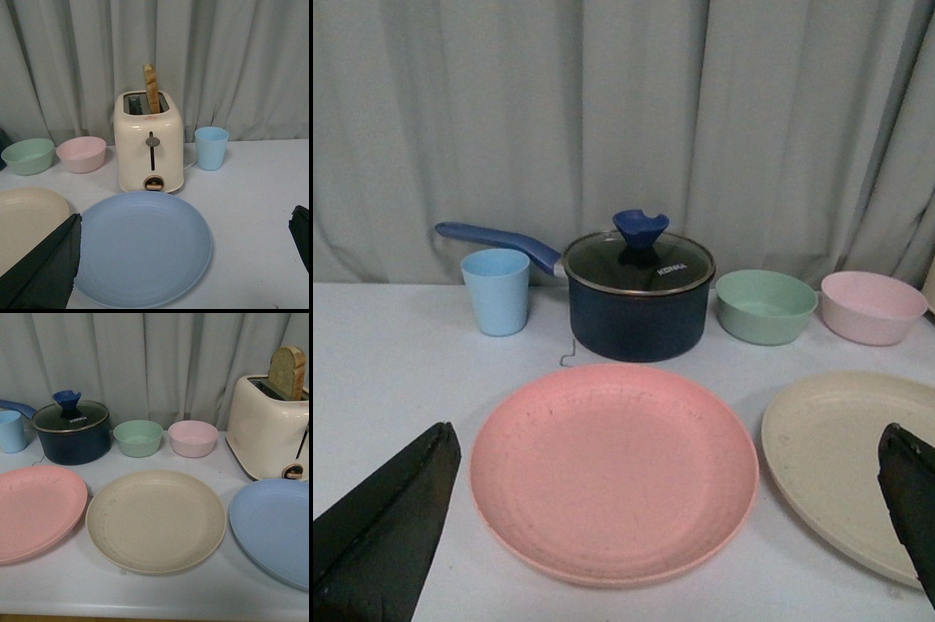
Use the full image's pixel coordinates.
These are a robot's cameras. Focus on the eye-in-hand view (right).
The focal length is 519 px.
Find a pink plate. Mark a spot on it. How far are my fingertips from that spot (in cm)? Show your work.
Where the fingertips would meet: pixel (656, 427), depth: about 10.2 cm
Pink plate: pixel (615, 473), depth: about 43.2 cm
Forward = object depth - fingertip depth = 43.2 - 10.2 = 33.0 cm
Right of the fingertips: about -0.5 cm
Down from the fingertips: about 10.8 cm
Distance = sqrt(forward^2 + right^2 + down^2) = sqrt(33.0^2 + (-0.5)^2 + 10.8^2) = 34.7 cm
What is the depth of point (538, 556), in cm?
36.0
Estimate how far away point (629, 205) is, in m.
0.622
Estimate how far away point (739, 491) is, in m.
0.398
